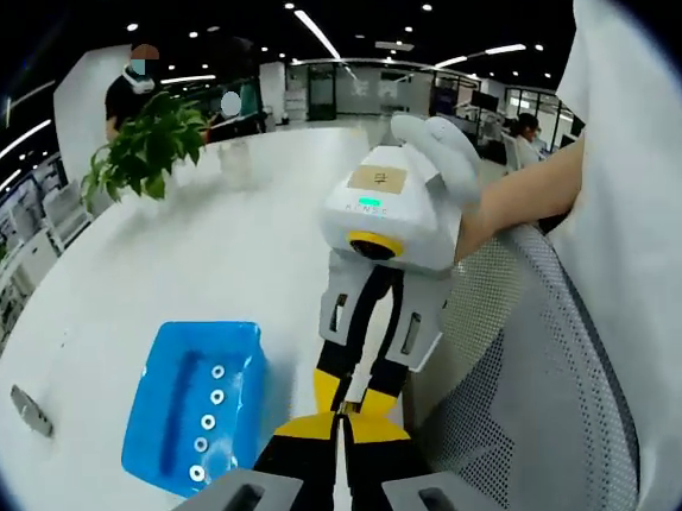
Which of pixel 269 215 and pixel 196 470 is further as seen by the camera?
pixel 269 215

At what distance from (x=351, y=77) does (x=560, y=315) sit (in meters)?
5.762

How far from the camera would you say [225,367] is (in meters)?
0.226

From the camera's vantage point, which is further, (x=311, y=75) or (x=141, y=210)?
(x=311, y=75)

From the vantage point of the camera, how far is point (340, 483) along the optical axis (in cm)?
14.1

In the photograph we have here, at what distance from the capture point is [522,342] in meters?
0.151

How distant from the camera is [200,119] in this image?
52.0 cm

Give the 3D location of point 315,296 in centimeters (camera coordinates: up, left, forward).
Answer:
(-5.2, 3.2, 31.5)

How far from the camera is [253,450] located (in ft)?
0.512

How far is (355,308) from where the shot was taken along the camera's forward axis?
16.0cm

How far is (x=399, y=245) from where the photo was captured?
108 millimetres

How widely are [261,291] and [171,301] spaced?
14.9 centimetres

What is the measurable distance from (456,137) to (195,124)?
25.62 inches

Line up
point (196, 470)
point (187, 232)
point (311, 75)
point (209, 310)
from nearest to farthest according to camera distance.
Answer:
point (196, 470) → point (209, 310) → point (187, 232) → point (311, 75)

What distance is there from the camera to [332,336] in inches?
6.28

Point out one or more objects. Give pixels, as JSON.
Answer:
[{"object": "mesh chair", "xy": [545, 372]}]

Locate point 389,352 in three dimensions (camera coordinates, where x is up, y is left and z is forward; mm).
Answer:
(-58, -29, 142)
